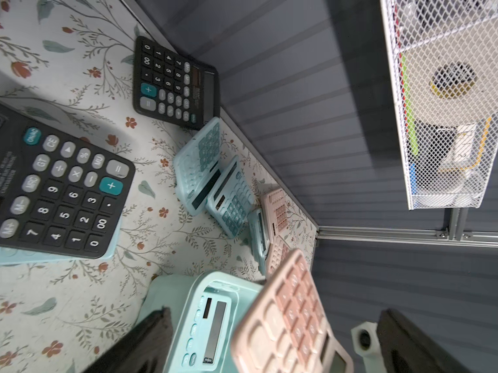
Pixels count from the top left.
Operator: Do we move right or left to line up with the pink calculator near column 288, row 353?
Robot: right
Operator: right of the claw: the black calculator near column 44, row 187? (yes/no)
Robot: No.
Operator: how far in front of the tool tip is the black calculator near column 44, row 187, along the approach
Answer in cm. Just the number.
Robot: 14.2
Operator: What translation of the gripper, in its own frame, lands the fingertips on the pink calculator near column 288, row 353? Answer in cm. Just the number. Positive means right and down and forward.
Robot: [1.2, 8.2, 3.3]
